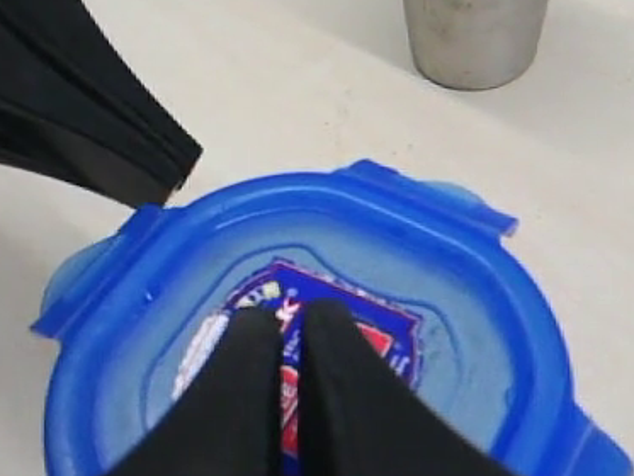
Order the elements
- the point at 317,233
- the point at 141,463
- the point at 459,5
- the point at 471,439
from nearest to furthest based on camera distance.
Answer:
the point at 141,463 < the point at 471,439 < the point at 317,233 < the point at 459,5

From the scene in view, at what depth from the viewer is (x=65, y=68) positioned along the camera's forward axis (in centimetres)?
18.4

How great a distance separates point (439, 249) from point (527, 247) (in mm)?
223

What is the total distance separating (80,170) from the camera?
0.198 metres

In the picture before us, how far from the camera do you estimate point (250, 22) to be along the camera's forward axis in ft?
1.562

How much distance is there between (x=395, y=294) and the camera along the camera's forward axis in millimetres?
153

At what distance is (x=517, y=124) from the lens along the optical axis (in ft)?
1.347

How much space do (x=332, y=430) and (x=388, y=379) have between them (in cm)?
1.2

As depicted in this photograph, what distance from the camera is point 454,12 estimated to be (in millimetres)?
380

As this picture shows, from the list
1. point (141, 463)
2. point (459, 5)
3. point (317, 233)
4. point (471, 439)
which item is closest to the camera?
point (141, 463)

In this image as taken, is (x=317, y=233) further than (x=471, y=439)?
Yes

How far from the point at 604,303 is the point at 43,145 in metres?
0.243

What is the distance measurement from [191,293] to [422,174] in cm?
25.6

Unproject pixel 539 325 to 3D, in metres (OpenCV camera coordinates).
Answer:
(0.037, 0.015, 0.147)

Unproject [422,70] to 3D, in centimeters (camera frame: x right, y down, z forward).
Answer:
(5.4, -8.7, 43.3)

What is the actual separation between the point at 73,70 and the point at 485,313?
104mm

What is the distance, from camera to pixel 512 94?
42.2 cm

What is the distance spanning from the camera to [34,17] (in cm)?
18.3

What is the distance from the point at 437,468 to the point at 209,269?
91mm

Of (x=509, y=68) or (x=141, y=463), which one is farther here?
(x=509, y=68)

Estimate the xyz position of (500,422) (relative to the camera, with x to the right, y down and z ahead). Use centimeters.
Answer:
(2.9, 2.9, 13.9)

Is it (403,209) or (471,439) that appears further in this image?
(403,209)

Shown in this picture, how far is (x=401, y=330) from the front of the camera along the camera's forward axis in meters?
0.149
